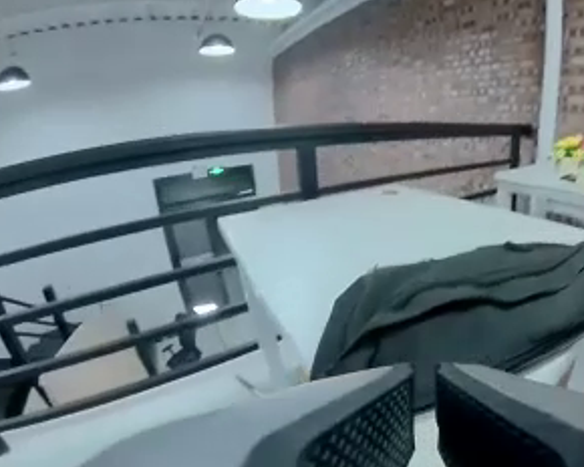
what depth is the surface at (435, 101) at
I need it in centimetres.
About 232.1 centimetres.

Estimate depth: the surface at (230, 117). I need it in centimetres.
About 602.0 centimetres.

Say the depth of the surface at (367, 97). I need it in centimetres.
About 330.3 centimetres.

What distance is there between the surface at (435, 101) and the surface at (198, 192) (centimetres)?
About 510.0 centimetres.

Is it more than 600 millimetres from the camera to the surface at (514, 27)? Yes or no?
Yes.

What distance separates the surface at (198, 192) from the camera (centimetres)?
About 638.9 centimetres.

